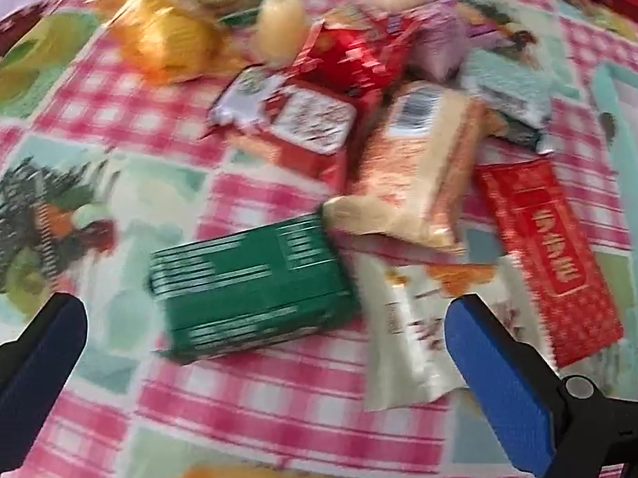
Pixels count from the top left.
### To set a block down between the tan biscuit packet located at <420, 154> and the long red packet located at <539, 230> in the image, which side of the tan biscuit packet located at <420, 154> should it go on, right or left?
Right.

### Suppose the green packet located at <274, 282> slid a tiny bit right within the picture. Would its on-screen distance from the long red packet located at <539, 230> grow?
No.

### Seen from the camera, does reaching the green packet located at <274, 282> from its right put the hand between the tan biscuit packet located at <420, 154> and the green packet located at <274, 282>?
Yes.

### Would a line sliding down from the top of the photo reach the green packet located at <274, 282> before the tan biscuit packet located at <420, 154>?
No.

